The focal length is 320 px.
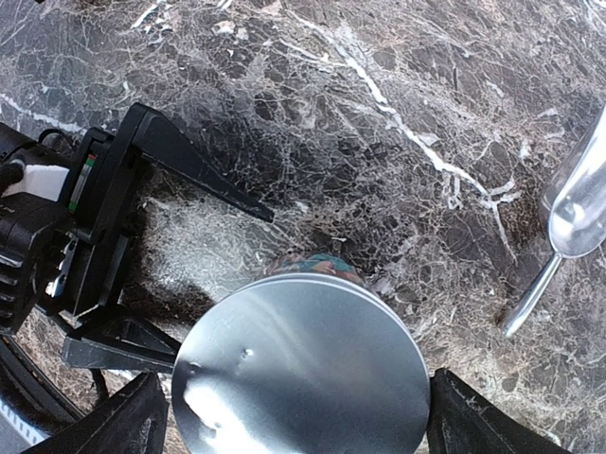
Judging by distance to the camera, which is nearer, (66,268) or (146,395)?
(146,395)

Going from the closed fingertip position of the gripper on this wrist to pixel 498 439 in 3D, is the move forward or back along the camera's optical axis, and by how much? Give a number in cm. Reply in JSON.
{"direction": "back", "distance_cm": 4.1}

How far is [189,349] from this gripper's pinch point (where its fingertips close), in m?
0.036

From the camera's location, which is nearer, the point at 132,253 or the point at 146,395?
the point at 146,395

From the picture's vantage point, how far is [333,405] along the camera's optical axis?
0.285 ft

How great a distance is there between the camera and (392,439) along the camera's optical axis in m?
0.083

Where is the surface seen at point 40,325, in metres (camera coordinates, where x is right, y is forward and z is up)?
(-0.220, 0.213, -0.085)

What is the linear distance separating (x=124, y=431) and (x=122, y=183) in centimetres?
11.4

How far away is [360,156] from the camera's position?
189 mm

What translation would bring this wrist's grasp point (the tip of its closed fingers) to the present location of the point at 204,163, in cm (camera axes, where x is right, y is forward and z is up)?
(-4.1, 5.1, 8.2)

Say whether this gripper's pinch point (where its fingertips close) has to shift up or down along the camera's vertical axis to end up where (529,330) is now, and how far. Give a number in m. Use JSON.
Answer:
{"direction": "down", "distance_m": 0.023}

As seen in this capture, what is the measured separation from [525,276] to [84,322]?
281mm

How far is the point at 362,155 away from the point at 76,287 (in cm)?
18.1

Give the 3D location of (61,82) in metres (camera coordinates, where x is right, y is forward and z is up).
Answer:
(-0.195, 0.204, 0.121)

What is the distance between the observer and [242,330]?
0.306 ft

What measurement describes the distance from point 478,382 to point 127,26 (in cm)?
37.6

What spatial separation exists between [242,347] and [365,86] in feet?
0.550

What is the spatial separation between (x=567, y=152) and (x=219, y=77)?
0.256 meters

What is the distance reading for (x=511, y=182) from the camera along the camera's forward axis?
182 mm

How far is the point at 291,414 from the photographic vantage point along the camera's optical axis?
88 mm

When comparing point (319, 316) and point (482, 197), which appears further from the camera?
point (482, 197)

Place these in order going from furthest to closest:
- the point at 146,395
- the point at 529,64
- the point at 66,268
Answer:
the point at 529,64 → the point at 66,268 → the point at 146,395

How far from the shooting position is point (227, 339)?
3.67 inches

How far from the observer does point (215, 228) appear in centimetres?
19.8

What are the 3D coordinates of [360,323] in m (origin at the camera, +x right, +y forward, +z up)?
(0.019, 0.089, -0.027)

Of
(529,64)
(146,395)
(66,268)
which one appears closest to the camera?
(146,395)

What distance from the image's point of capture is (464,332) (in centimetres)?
18.8
